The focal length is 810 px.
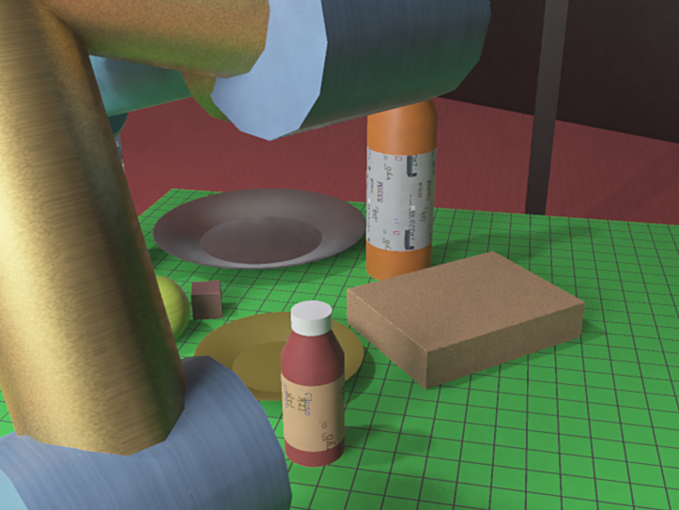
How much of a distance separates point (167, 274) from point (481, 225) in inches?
16.24

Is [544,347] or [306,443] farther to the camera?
[544,347]

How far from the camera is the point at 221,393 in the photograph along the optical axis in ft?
1.185

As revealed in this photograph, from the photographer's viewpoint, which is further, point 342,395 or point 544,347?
point 544,347

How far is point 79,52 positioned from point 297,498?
0.375 metres

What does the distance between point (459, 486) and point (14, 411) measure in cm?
36.5

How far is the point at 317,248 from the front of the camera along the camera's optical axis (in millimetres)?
990

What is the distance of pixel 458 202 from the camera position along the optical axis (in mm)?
2938

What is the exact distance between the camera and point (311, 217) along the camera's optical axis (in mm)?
1077

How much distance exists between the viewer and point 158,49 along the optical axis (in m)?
0.341

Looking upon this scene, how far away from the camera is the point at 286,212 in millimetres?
1095

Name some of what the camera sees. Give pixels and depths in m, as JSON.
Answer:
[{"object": "box", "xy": [463, 316], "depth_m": 0.756}, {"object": "plate", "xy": [259, 228], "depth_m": 1.051}, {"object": "bottle", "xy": [400, 189], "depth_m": 0.865}, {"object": "block", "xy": [207, 300], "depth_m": 0.829}]

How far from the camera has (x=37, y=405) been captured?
0.322 metres

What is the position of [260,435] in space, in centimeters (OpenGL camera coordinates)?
(-3.5, -8.0, -35.7)

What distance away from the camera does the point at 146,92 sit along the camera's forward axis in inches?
16.33

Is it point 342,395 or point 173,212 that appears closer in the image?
point 342,395

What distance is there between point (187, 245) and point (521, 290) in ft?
1.362

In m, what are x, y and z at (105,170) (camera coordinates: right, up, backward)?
(-0.095, 0.034, -0.331)
